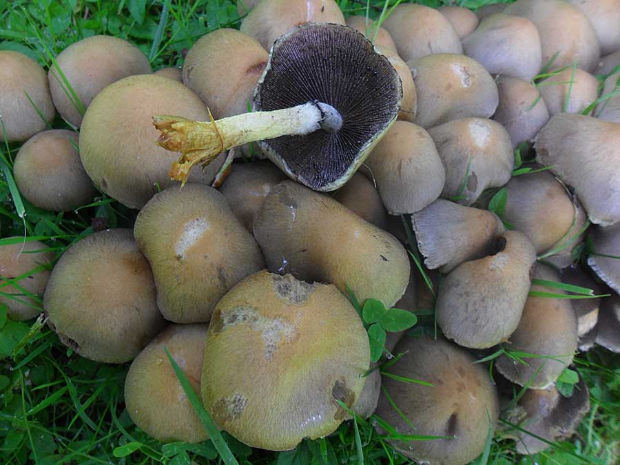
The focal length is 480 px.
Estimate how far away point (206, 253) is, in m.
0.231
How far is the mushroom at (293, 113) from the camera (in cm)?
25.6
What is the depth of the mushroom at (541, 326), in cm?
23.7
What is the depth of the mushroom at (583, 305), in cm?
25.6
